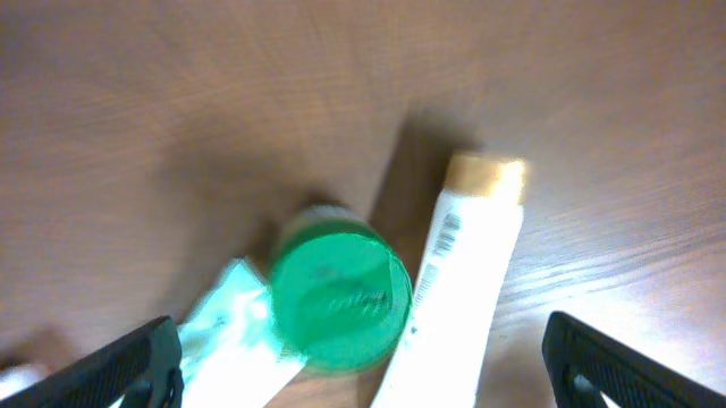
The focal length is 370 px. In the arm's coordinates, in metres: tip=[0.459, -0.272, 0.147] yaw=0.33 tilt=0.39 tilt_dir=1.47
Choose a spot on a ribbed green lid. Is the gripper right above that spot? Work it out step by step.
Ribbed green lid: pixel (338, 279)
Spot straight below the gripper: (335, 266)
Error right in the picture ≈ 0.001 m
Error up in the picture ≈ -0.006 m
Picture right, in the arm's axes = (cos(yaw), sin(yaw)) = (cos(0.33), sin(0.33)) = (0.946, 0.324)
Picture up, in the arm's axes = (-sin(yaw), cos(yaw)) = (-0.324, 0.946)
Move = error right × picture right + error up × picture up = 0.001 × (0.946, 0.324) + (-0.006) × (-0.324, 0.946) = (0.003, -0.005) m
New position = tip + move = (0.459, -0.272) + (0.003, -0.005) = (0.462, -0.277) m
Distance to move = √(0.003² + (-0.005)²) = 0.006 m
Lined up (within 0.02 m)? 0.006 < 0.02, so yes
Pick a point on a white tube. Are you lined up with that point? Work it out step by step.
White tube: pixel (432, 374)
Spot straight below the gripper: (335, 266)
Error right in the picture ≈ 0.063 m
Error up in the picture ≈ -0.082 m
Picture right, in the arm's axes = (cos(yaw), sin(yaw)) = (cos(0.33), sin(0.33)) = (0.946, 0.324)
Picture up, in the arm's axes = (-sin(yaw), cos(yaw)) = (-0.324, 0.946)
Move = error right × picture right + error up × picture up = 0.063 × (0.946, 0.324) + (-0.082) × (-0.324, 0.946) = (0.086, -0.057) m
New position = tip + move = (0.459, -0.272) + (0.086, -0.057) = (0.545, -0.329) m
Distance to move = √(0.086² + (-0.057)²) = 0.103 m
Lined up (within 0.02 m)? 0.103 ≥ 0.02, so no
